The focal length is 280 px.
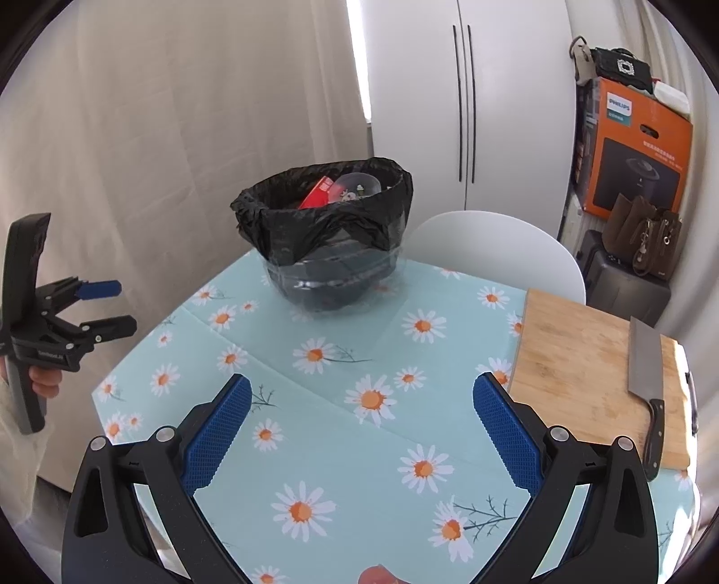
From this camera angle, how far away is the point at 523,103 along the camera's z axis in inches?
31.13

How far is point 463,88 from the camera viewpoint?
88.6 cm

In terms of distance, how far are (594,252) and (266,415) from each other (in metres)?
1.039

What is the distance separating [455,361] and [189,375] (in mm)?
390

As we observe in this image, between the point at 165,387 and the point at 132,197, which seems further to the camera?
the point at 132,197

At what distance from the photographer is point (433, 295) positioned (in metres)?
0.437

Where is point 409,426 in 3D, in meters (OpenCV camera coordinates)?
(0.056, 0.141, 0.280)

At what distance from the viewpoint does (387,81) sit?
40.52 inches

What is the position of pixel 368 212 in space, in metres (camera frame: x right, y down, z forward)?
(0.011, -0.098, 0.302)

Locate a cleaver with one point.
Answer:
(647, 382)

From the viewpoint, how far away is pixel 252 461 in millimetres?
259

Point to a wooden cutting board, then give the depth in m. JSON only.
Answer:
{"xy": [584, 369], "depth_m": 0.267}

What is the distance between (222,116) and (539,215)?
4.390 feet

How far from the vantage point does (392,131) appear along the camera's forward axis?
47.50 inches

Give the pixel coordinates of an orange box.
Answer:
(638, 148)

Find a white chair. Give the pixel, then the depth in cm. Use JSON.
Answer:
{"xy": [494, 252], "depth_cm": 49.5}

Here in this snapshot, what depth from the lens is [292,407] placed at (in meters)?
0.314

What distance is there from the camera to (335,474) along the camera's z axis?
24.6 cm

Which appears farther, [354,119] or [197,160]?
[354,119]

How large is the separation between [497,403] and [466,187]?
134.5 cm
